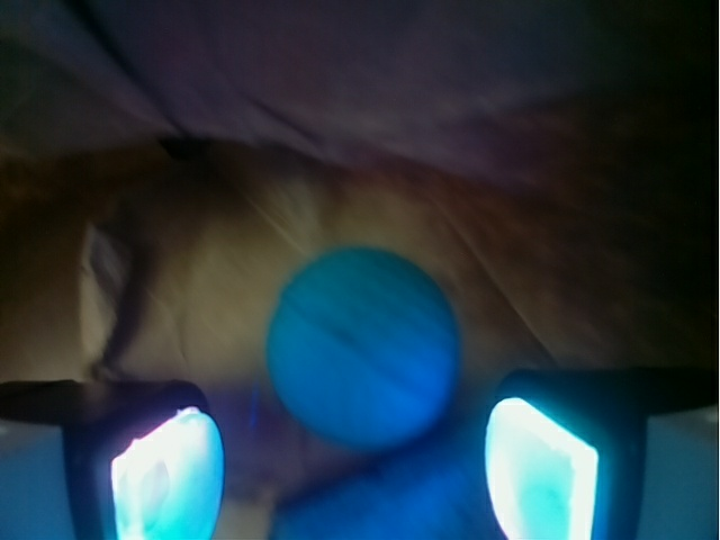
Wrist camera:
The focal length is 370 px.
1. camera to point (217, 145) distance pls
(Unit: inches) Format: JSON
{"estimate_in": 3.9}
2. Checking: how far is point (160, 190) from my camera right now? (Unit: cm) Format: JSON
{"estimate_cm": 9.5}
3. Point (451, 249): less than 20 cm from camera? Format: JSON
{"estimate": true}
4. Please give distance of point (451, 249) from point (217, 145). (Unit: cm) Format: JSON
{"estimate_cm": 7.0}
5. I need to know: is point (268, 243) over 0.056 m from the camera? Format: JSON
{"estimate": true}
